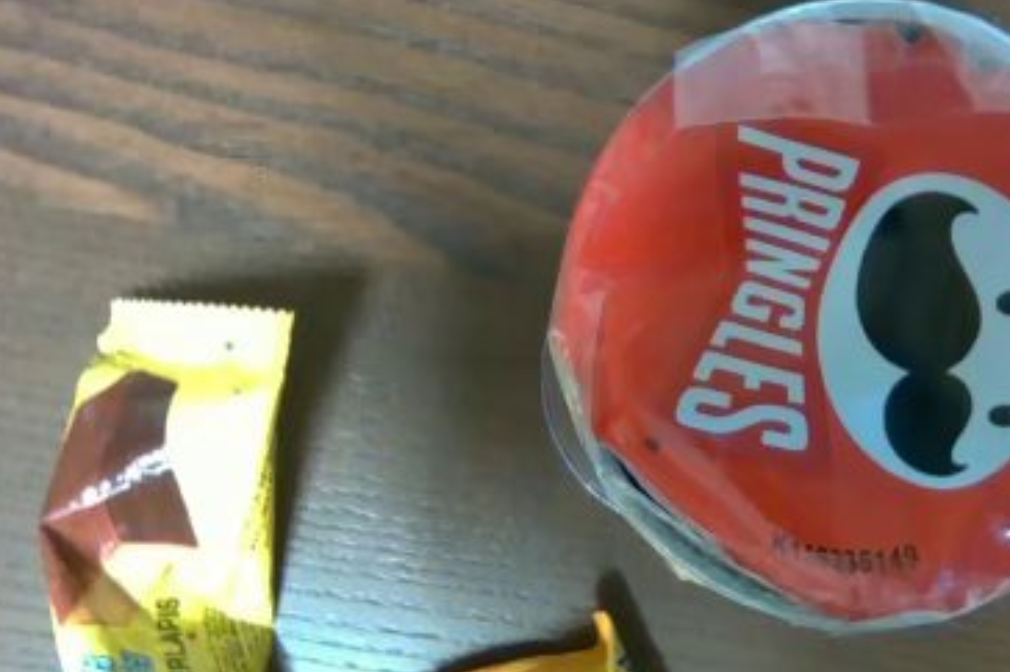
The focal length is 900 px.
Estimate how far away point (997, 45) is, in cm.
10.0
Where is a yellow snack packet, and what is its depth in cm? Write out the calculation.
Pixel: (159, 495)
Edges: (45, 571), (270, 584)
Size in pixels = √((270 − 45)² + (584 − 571)²) = 225 px
True size ≈ 4.0 cm
Distance = focal length × true size / size in pixels = 900 × 4.0 / 225 = 16.0 cm
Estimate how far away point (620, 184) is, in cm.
9.5
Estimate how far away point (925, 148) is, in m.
0.101
